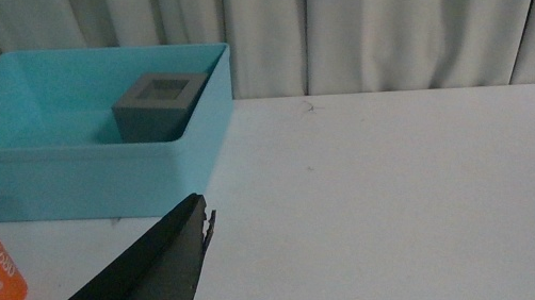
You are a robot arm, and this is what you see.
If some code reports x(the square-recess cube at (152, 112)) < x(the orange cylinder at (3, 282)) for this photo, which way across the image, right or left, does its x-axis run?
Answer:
left
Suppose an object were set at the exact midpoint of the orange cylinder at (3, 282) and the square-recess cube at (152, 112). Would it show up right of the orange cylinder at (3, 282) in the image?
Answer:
yes
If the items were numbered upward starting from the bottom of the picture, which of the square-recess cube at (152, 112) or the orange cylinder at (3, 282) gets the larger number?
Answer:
the square-recess cube
